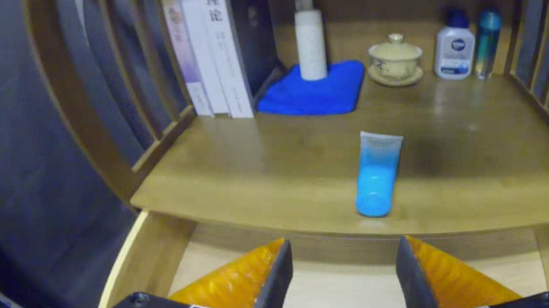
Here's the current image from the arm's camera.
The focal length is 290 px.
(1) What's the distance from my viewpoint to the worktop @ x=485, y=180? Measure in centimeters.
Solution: Around 21.6 cm
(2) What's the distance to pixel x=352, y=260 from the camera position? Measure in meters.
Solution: Around 0.313 m
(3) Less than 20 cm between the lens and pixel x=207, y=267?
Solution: No
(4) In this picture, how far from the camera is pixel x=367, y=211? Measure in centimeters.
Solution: Around 22.3 cm
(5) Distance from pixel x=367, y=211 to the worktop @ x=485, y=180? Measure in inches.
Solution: Around 4.8 in
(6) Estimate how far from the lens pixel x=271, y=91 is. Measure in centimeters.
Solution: Around 39.9 cm
